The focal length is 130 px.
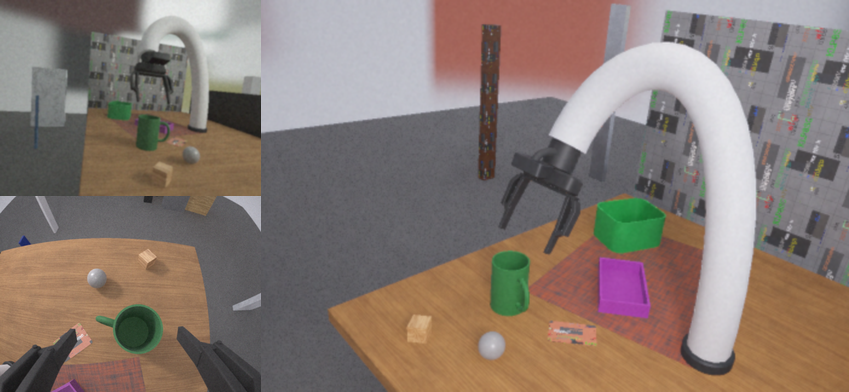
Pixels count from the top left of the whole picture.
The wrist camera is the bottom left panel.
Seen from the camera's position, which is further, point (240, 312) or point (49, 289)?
point (240, 312)

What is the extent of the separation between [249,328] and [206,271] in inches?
43.23

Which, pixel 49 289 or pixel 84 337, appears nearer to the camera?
pixel 84 337

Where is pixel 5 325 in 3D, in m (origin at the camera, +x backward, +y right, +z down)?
(-0.238, -0.372, 0.095)

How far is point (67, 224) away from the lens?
1624mm

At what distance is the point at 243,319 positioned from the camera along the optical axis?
1245 millimetres

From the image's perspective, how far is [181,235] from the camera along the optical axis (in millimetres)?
1633

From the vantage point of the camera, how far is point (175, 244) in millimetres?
353

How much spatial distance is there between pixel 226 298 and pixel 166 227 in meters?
1.307

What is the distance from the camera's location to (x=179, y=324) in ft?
0.895

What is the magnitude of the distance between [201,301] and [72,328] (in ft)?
1.059

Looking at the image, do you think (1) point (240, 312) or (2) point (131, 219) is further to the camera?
(2) point (131, 219)

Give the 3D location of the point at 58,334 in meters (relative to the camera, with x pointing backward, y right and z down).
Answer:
(-0.250, -0.166, 0.093)

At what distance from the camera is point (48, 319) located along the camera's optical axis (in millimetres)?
259

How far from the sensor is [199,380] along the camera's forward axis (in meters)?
0.226

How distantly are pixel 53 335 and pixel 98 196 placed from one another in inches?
104.98

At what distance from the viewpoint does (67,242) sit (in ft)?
1.111
